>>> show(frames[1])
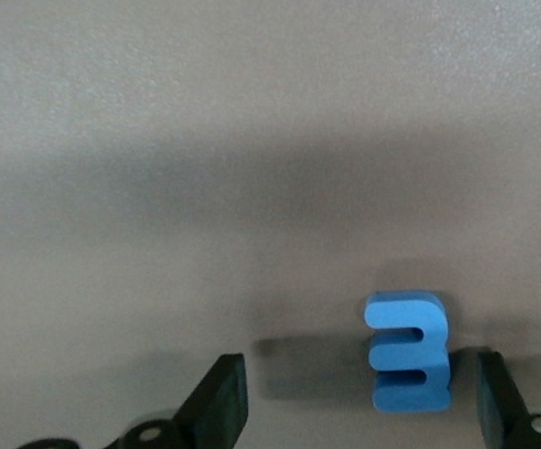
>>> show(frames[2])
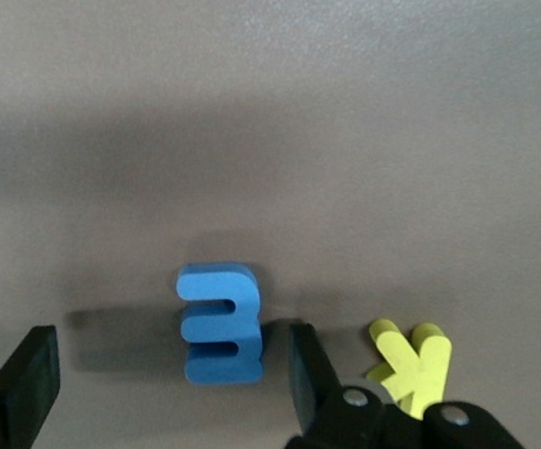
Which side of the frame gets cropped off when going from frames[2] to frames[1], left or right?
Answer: right
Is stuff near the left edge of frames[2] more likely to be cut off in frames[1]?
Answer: no
